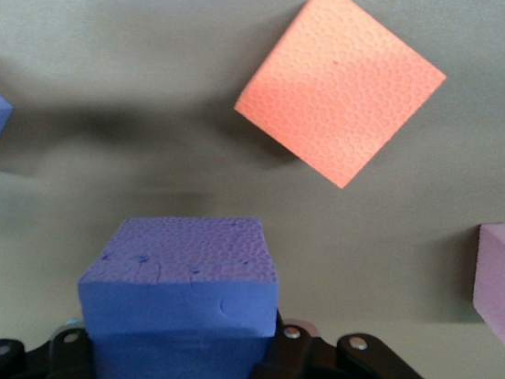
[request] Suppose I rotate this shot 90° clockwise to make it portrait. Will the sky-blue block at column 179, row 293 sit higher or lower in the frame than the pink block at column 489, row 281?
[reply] Higher
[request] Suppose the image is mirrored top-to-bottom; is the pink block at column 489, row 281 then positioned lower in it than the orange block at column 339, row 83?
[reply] No
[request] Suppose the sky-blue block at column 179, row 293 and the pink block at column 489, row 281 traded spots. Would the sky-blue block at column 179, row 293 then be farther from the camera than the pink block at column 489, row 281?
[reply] Yes
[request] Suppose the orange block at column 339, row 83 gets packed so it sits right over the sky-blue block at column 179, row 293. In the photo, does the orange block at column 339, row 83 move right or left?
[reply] Left
